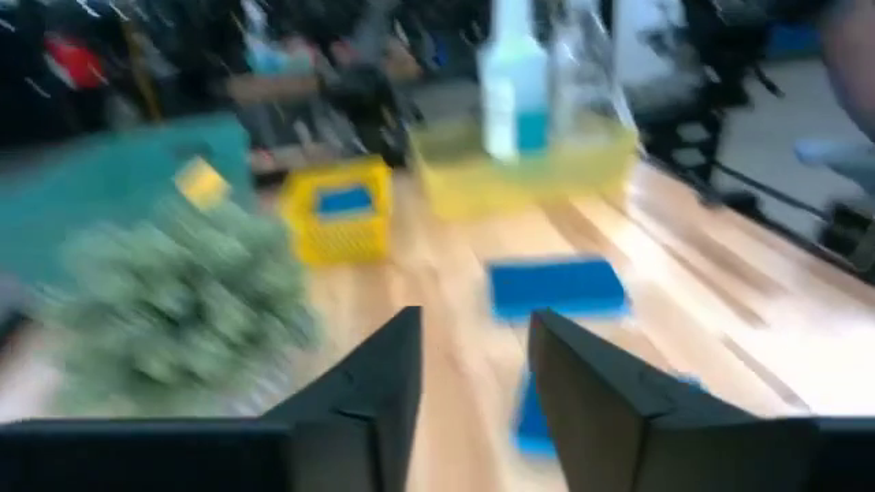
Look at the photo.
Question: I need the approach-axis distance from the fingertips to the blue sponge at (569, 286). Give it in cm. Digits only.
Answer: 23.5

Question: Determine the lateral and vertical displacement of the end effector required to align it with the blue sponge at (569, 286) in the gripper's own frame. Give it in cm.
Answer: right: 9.5, down: 9.6

